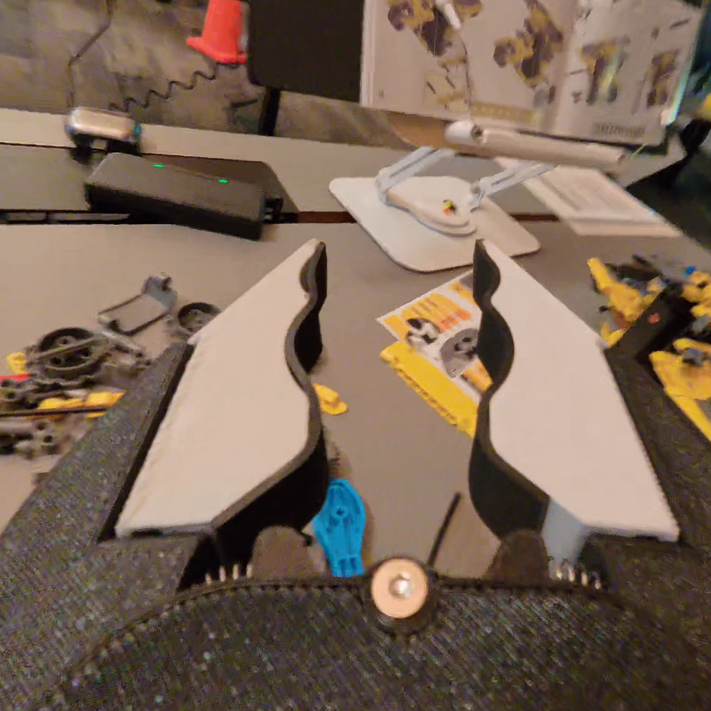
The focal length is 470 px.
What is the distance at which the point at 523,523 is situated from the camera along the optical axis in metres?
0.072

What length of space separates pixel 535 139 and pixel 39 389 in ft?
1.215

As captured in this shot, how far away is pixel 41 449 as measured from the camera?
24.1 centimetres

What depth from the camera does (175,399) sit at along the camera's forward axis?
8.6 centimetres

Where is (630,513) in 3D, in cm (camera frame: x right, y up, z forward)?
(3.8, -2.1, 6.3)

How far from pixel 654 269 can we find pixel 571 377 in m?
0.331

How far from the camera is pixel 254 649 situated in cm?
5.3

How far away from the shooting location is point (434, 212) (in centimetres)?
49.5

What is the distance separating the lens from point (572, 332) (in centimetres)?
9.2

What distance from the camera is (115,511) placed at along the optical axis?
0.071 m

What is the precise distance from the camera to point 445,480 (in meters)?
0.291

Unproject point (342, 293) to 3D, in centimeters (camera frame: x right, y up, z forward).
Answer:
(-0.7, 5.4, 38.2)

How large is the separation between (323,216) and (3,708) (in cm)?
44.5

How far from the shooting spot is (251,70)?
25.9 cm

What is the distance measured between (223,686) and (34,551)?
0.033 metres

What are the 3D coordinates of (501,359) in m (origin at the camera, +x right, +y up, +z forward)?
(0.033, 0.000, 0.100)
